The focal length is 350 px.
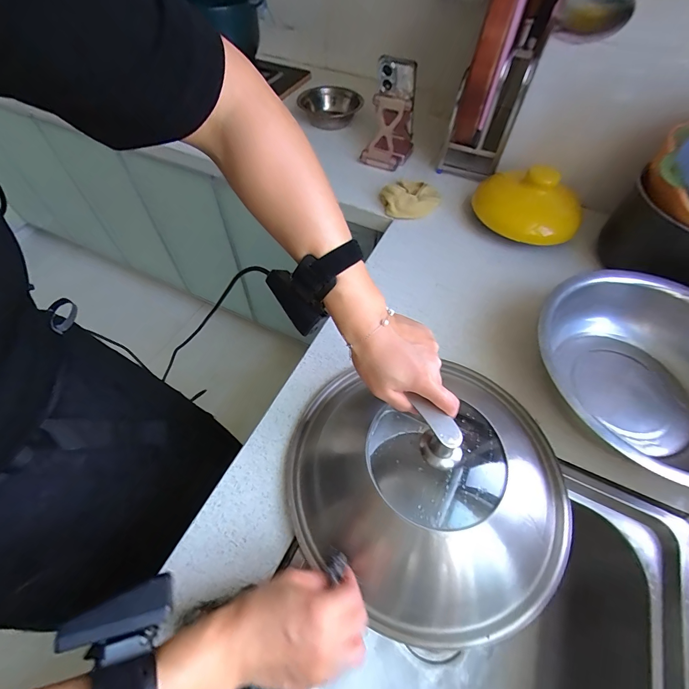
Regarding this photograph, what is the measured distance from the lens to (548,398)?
0.49 metres

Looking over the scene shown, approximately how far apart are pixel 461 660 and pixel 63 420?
588 mm

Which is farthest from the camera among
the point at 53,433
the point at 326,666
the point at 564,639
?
the point at 564,639

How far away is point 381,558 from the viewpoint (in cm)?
34.9

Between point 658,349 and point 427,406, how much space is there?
424 millimetres

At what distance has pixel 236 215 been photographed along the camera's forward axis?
100.5 cm

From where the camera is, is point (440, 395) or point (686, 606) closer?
point (440, 395)

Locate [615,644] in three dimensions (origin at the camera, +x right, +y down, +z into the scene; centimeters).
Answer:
(34.7, 38.5, 44.8)

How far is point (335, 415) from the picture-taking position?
0.49 m

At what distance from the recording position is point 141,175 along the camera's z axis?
3.448ft

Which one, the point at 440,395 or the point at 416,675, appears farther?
the point at 416,675

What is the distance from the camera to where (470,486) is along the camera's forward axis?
1.425ft

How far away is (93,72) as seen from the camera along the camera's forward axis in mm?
228

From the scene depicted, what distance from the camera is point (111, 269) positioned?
1.44m

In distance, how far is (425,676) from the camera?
483mm

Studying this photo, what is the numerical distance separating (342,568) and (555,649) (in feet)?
1.25

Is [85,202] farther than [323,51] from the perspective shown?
Yes

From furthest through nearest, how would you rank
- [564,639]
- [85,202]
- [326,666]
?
[85,202]
[564,639]
[326,666]

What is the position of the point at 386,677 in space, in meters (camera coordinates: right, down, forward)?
(0.057, 0.457, 0.479)

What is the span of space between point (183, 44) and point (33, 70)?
0.352 feet

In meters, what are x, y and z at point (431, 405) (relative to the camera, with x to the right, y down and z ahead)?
(0.086, 0.061, 0.345)

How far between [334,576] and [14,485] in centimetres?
30.3

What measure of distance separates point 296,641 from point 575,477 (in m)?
0.38
